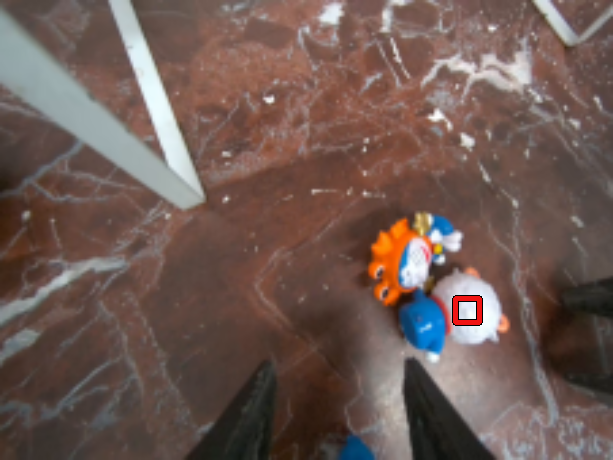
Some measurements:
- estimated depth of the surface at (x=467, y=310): 11.2 centimetres
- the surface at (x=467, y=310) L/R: right
